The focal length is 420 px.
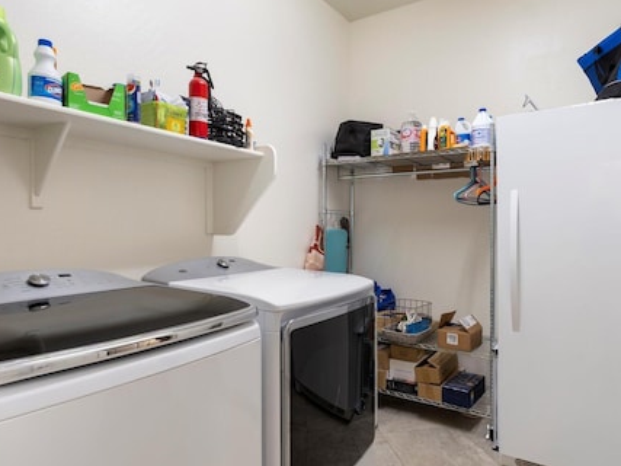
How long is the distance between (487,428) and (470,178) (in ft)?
4.74

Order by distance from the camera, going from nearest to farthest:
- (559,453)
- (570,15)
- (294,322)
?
1. (294,322)
2. (559,453)
3. (570,15)

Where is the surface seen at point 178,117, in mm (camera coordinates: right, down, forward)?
(-466, -406, 1489)

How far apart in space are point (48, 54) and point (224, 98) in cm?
97

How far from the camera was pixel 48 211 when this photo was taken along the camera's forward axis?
1.40 m

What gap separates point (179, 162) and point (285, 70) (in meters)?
1.05

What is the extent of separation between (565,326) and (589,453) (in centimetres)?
54

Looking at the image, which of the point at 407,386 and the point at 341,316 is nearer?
the point at 341,316

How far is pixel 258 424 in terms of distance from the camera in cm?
112

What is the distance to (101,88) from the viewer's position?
57.8 inches

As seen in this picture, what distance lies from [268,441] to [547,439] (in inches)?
53.9

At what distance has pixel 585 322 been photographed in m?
1.74

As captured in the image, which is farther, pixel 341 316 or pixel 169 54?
pixel 169 54

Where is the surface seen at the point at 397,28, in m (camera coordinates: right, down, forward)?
(0.63, -1.46, 3.00)

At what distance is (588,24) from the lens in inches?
92.6

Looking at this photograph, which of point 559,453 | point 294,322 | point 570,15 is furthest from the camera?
point 570,15

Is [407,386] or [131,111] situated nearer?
[131,111]

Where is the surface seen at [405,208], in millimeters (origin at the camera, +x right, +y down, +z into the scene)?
(664, -165, 2909)

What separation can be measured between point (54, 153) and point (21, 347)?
76 cm

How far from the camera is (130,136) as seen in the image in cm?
143

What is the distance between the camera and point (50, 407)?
68 centimetres

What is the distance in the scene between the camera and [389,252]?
9.77ft

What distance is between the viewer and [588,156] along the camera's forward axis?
68.6 inches
